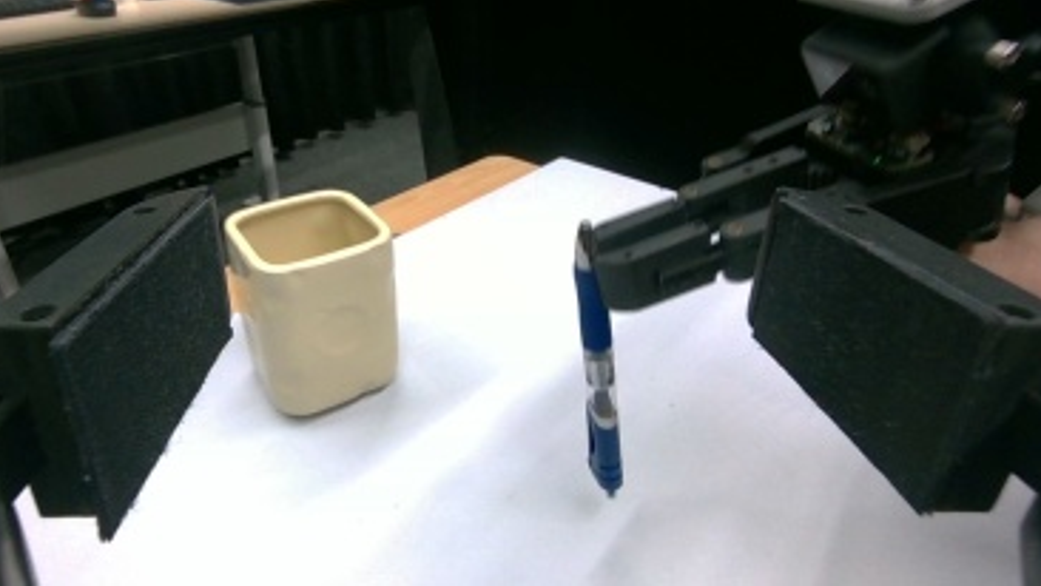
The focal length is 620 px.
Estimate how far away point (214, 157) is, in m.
1.834
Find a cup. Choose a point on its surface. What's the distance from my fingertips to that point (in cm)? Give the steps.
Where the fingertips would meet: at (502, 256), depth ≈ 11.2 cm
Cup: at (311, 240), depth ≈ 39.6 cm
Ahead = object depth - fingertip depth = 39.6 - 11.2 = 28.4 cm
Right of the fingertips ≈ -9.7 cm
Down from the fingertips ≈ -0.5 cm
Total distance = √(ahead² + right² + down²) = √(28.4² + (-9.7)² + (-0.5)²) = 30.0 cm
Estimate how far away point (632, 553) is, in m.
0.289
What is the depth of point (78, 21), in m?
1.140
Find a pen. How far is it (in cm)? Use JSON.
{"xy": [590, 305], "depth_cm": 22.8}
